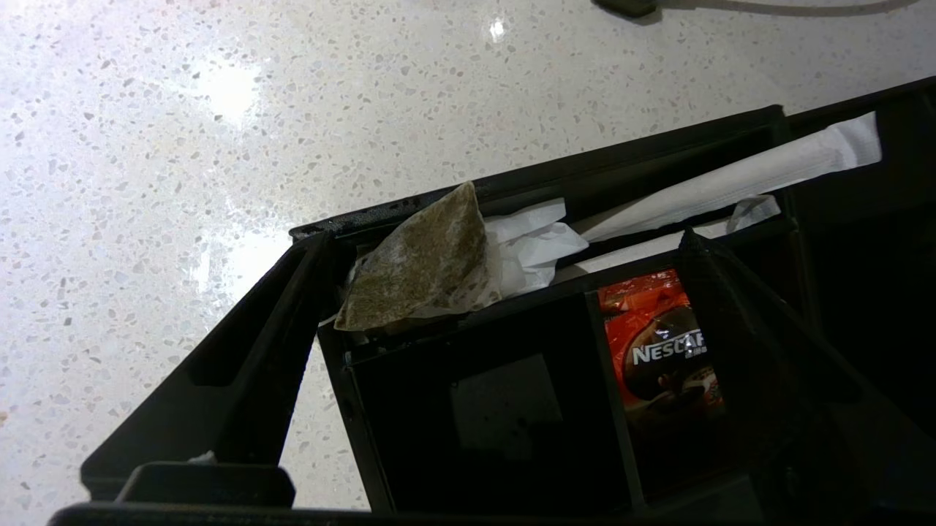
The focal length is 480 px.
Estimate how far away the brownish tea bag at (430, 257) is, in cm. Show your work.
True span ≈ 3.7 cm
Endpoints: (352, 279), (486, 242)
Span in the image = √((486 - 352)² + (279 - 242)²) = 139 px
Depth = focal length · true span / span in the image = 480 · 3.7 / 139 = 12.8 cm
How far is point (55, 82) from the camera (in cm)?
21.2
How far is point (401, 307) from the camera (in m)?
0.122
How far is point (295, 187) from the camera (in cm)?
21.8
